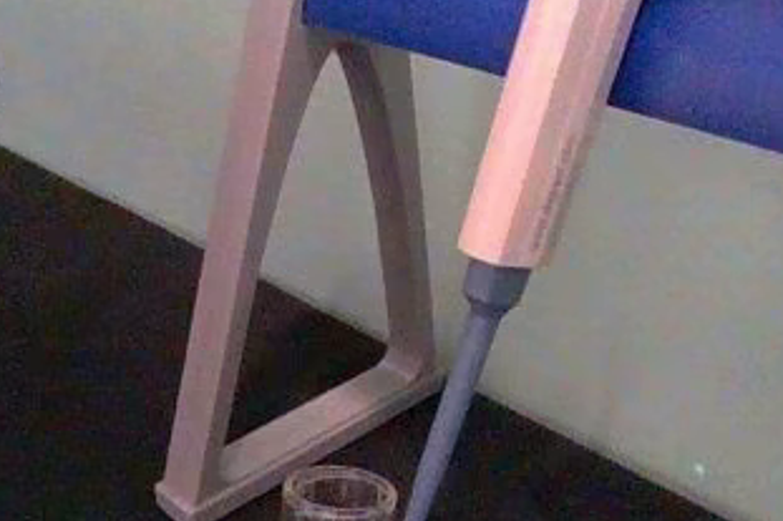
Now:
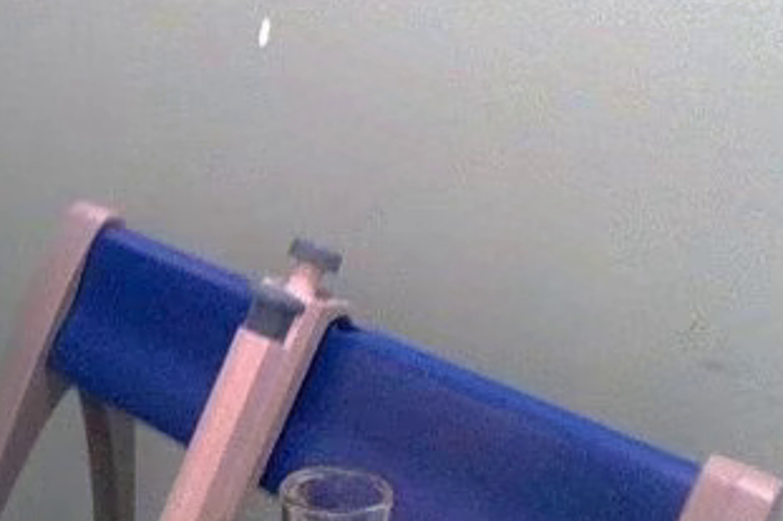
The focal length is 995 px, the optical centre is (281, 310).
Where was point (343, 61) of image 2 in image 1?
out of view
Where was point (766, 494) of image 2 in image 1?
out of view
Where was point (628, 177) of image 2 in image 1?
out of view
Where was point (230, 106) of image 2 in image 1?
out of view
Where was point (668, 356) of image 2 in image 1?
out of view
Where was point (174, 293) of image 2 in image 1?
out of view
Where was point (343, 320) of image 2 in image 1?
out of view
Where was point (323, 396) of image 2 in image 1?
out of view
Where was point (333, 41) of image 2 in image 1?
out of view
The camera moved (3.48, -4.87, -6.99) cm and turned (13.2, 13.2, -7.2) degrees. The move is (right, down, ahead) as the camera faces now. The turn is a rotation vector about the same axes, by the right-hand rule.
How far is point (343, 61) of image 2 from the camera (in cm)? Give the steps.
In image 1: out of view, so can't triangulate
Depth ≈ 46.8 cm
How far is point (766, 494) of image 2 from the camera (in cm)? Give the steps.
In image 1: out of view, so can't triangulate
Depth ≈ 27.2 cm
